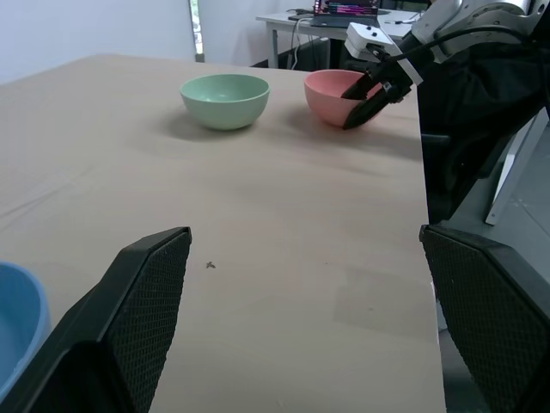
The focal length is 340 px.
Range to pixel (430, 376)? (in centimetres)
20.5 centimetres.
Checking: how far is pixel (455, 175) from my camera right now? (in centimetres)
88.4 centimetres.
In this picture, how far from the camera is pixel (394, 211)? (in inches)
13.3 inches.
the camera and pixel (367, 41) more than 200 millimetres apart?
Yes.
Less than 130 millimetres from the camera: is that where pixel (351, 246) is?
No.
